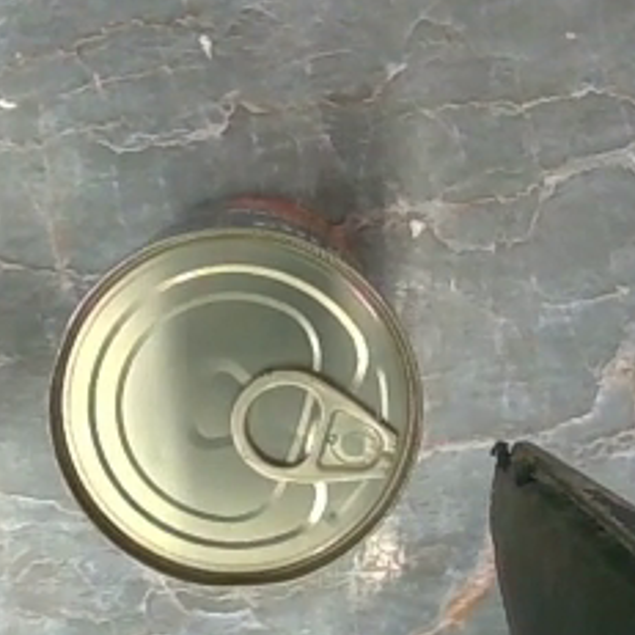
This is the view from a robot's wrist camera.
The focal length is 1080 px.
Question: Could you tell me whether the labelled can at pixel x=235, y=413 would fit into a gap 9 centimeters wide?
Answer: Yep.

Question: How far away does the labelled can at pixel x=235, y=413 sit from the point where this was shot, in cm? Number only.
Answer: 21.5

